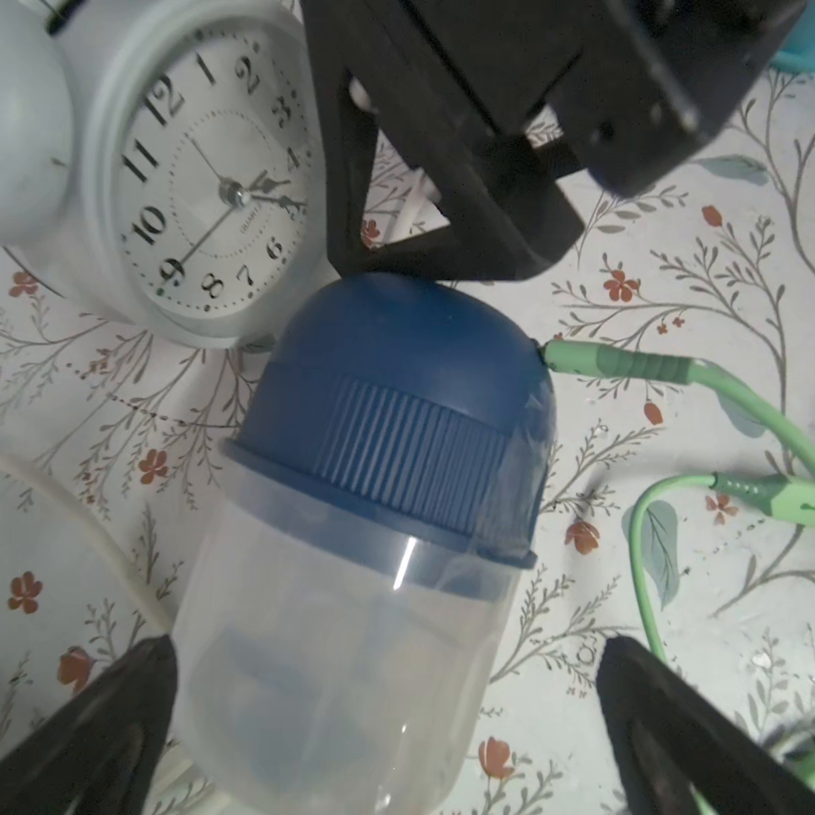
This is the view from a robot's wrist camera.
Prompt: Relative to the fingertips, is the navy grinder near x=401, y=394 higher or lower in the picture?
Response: Higher.

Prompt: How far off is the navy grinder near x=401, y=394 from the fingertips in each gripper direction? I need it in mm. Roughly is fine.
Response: Right: 0 millimeters; up: 46 millimeters; forward: 26 millimeters.

